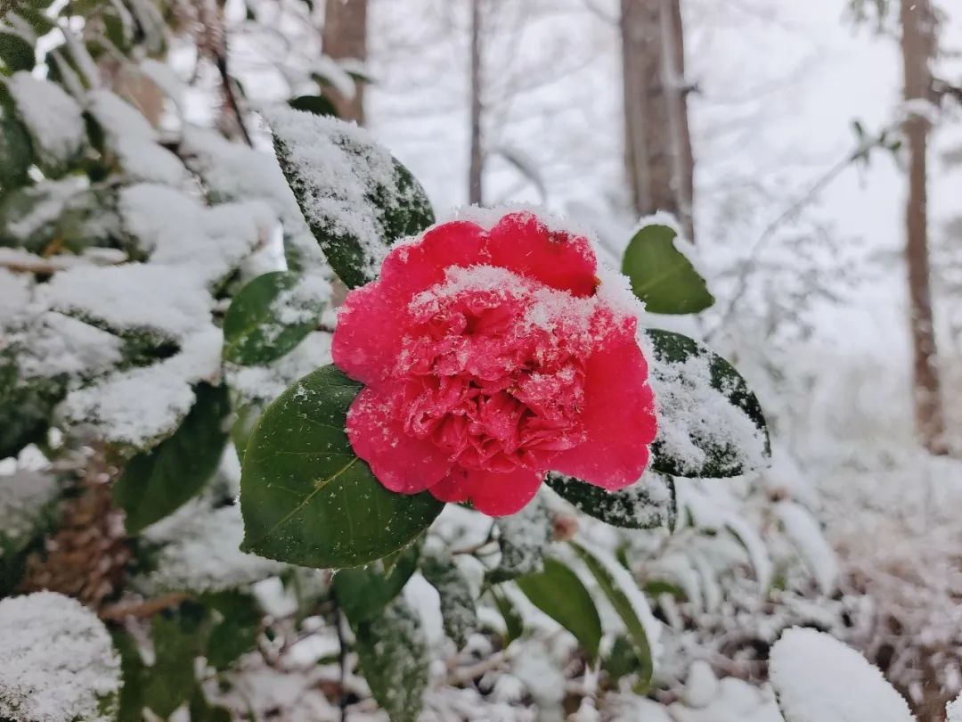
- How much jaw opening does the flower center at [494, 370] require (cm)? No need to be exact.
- 5cm
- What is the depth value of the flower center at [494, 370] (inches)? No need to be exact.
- 7in
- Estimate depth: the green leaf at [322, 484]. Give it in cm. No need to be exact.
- 20cm
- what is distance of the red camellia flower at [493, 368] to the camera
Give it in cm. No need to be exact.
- 19cm
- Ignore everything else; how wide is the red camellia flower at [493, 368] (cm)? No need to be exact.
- 9cm
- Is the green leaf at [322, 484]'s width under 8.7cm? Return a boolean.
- true
